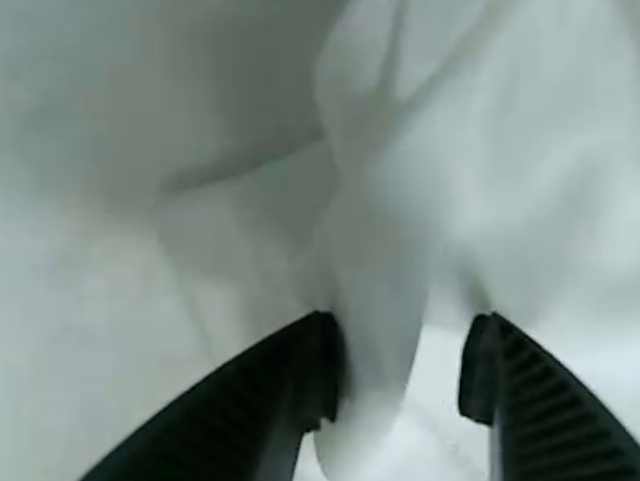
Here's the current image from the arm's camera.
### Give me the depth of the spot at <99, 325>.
147 millimeters

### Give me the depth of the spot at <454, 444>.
153 millimeters

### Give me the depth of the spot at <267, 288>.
139 millimeters

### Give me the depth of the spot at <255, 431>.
104 millimeters

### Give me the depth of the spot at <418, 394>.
147 millimeters

